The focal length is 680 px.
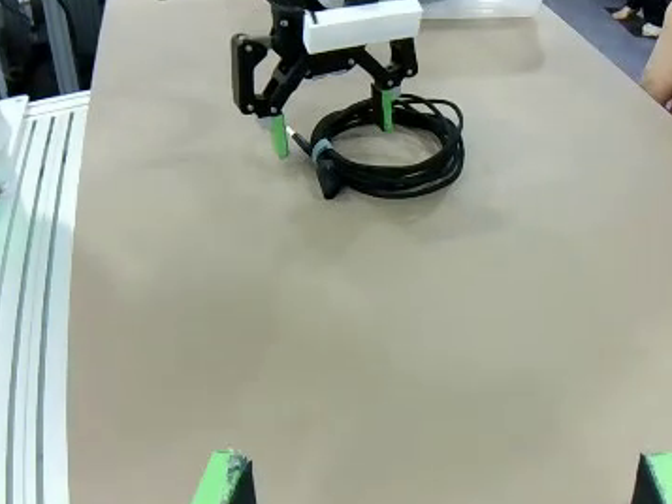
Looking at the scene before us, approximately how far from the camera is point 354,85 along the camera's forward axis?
695mm

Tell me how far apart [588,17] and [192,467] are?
3.447 m

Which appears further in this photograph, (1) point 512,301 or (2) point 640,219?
(2) point 640,219

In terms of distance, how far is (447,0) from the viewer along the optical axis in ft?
2.652

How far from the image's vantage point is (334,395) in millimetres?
404

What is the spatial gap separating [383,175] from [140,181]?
20.9 centimetres

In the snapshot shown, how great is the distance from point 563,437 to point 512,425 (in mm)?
31

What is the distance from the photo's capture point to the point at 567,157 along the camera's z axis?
1.961 ft

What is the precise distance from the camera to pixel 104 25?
2.770 ft

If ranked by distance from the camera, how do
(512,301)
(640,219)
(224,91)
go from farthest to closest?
(224,91)
(640,219)
(512,301)

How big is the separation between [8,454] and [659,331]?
1.765 ft

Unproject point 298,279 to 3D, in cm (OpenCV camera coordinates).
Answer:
(-2.7, 1.9, 47.9)

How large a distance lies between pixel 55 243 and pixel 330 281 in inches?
16.35

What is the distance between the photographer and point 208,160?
592mm

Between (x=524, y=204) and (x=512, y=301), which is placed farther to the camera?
(x=524, y=204)

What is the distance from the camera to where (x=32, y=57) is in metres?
2.342

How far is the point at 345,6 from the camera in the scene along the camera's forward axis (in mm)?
429

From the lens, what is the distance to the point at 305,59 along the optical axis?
508 millimetres

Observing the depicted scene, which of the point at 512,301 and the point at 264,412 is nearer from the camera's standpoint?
the point at 264,412

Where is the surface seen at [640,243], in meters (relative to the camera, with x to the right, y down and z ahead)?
(0.242, -0.009, 0.506)

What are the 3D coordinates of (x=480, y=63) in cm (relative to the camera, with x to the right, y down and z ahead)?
(15.9, -21.5, 73.8)

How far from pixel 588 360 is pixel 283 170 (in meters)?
0.299

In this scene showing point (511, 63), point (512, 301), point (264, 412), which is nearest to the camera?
point (264, 412)
